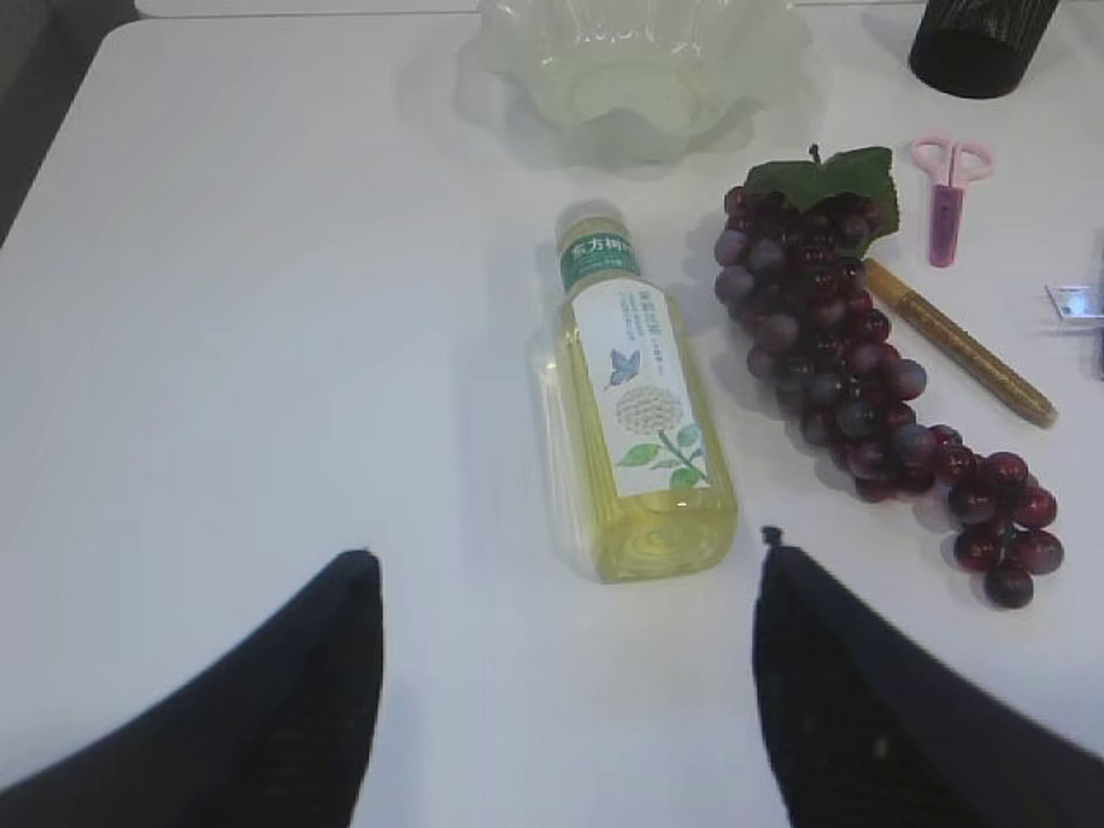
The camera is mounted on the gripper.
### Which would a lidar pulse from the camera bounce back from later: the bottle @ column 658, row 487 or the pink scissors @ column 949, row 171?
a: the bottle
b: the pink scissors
b

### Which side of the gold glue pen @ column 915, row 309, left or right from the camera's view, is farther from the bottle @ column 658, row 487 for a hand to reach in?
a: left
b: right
b

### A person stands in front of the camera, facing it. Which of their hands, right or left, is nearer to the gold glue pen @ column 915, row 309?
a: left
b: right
a

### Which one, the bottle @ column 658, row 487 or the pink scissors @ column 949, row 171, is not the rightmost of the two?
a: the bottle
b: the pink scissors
a

